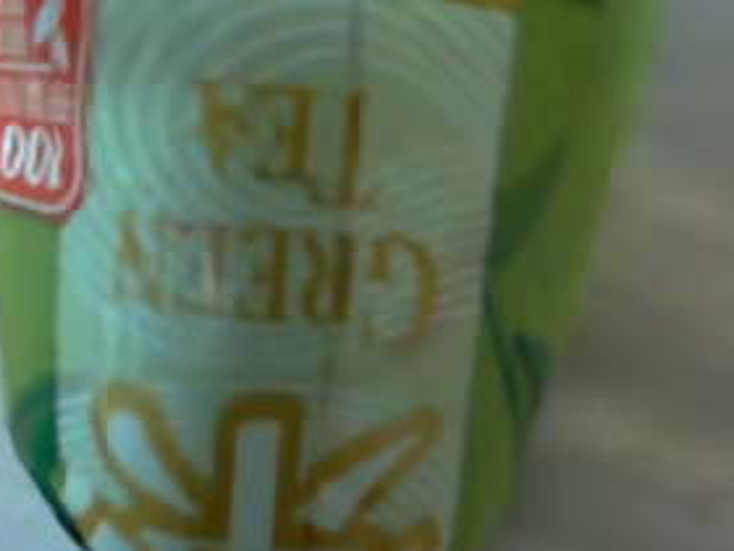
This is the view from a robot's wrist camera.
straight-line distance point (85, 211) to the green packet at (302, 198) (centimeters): 1.6
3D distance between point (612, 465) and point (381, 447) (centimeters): 7.0
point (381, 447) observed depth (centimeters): 6.2
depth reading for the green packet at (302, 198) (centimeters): 5.7
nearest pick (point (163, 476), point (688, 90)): point (163, 476)
